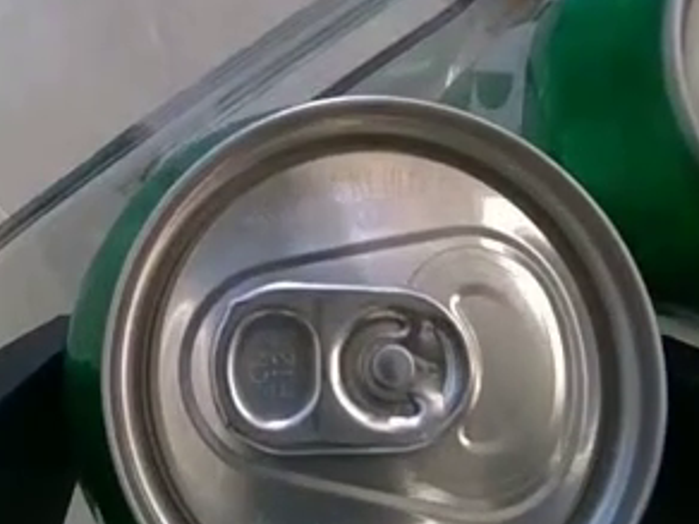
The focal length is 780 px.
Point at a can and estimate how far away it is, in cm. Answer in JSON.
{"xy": [367, 355], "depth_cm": 8.6}
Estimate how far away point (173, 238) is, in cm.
8.5
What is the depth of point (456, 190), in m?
0.09
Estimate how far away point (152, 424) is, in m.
0.08
